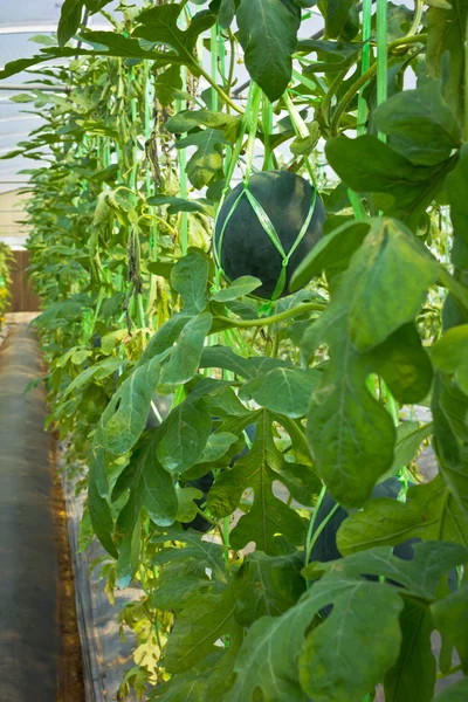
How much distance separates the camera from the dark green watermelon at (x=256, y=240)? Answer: Estimated at 84.6 inches.
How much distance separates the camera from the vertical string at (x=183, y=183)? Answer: Estimated at 115.1 inches.
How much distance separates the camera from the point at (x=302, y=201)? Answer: Estimated at 85.8 inches.
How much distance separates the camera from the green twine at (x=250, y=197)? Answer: Estimated at 84.3 inches.
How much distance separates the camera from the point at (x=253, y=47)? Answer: Estimated at 73.3 inches.
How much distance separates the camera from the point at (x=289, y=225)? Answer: Estimated at 85.0 inches.
